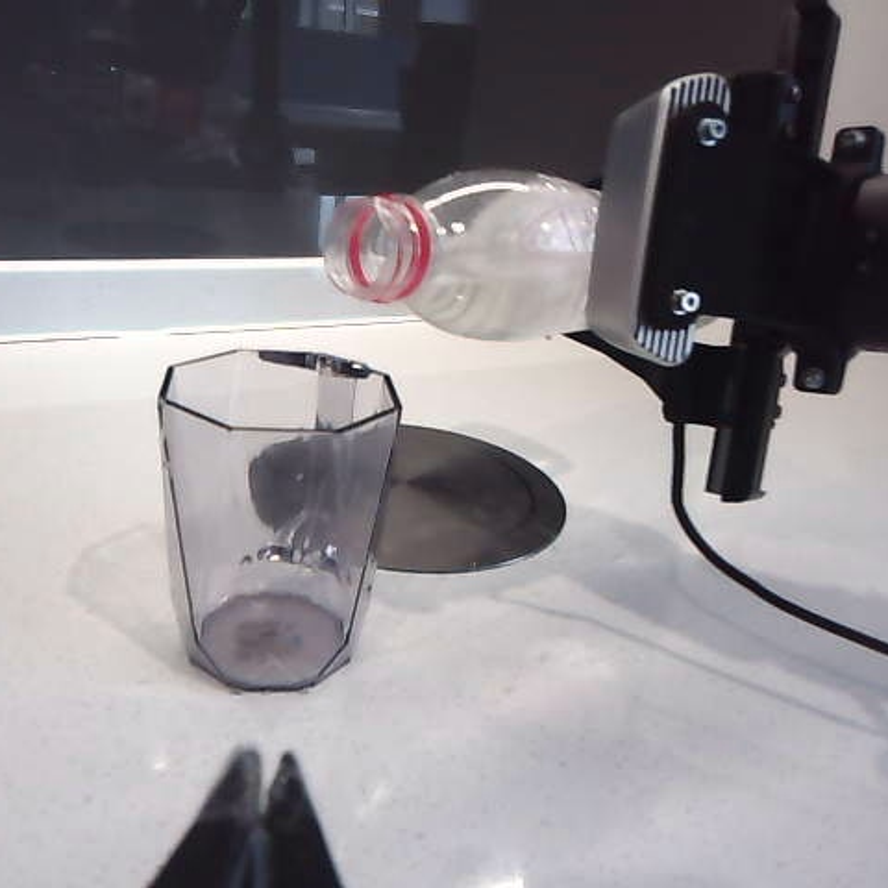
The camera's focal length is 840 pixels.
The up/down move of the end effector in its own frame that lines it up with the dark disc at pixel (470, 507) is 15.6 centimeters down.
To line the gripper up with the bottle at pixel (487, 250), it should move 5.3 centimeters right and 0.2 centimeters up.
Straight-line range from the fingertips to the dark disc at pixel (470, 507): 34.1 centimeters.
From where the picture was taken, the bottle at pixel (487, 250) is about 27.6 centimeters away.
